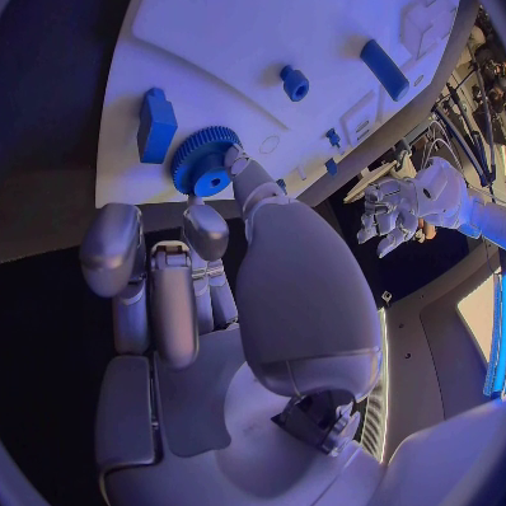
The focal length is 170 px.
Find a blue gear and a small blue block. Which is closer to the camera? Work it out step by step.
Blue gear: pixel (197, 165), depth: about 12.2 cm
Small blue block: pixel (157, 130), depth: about 6.1 cm
Comparison: 6.1 < 12.2
Closer: small blue block
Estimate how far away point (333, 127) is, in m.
0.185
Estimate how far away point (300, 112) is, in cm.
12.2
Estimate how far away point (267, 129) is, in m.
0.138
